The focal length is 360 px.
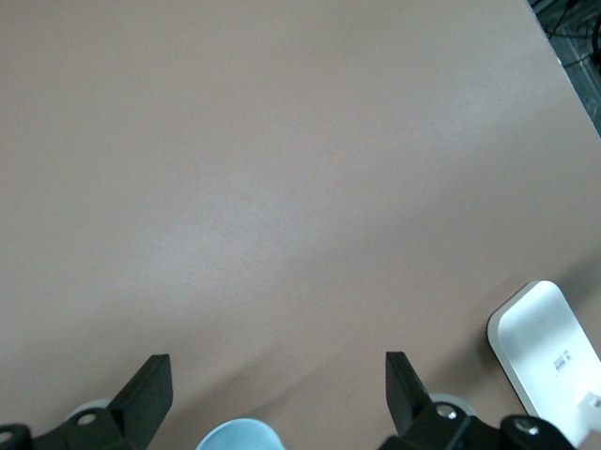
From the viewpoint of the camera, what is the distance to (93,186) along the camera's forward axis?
0.299 meters

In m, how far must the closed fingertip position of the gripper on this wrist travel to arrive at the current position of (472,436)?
0.087

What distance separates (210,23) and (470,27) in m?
0.336

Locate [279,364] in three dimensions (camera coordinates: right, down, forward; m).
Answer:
(-0.021, 0.123, 0.324)

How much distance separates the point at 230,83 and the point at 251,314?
0.724 ft

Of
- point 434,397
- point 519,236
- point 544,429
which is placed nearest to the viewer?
point 544,429

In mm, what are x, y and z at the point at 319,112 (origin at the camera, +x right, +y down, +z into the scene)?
(18, -119, 379)

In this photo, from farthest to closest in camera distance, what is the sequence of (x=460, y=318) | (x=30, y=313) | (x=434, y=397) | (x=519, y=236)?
(x=519, y=236) → (x=460, y=318) → (x=434, y=397) → (x=30, y=313)

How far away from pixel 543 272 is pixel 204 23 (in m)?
0.477

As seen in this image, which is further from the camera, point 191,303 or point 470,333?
point 470,333

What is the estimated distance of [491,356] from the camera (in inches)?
15.66

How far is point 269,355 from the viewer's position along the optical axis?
0.322 meters

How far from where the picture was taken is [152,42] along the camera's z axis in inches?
13.15

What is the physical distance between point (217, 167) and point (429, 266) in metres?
0.244

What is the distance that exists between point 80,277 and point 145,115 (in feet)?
0.487

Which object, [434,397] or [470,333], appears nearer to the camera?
[434,397]

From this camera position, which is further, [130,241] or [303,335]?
[303,335]

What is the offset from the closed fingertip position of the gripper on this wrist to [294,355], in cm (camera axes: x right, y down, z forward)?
(0.3, 5.8, 16.6)

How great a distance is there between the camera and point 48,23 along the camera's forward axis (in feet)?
1.009

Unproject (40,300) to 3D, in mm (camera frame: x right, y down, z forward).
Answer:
(-200, 57, 275)

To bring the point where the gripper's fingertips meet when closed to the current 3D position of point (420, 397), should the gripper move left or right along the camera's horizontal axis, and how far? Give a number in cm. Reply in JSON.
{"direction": "right", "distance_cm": 4.8}

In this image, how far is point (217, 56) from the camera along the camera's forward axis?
35.2 centimetres

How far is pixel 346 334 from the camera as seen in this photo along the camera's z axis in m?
0.348

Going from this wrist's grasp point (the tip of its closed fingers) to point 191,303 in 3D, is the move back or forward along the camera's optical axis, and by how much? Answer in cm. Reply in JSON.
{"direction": "forward", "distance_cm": 14.5}

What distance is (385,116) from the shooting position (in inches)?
15.97

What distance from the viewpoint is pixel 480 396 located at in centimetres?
38.5

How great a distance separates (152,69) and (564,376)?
535mm
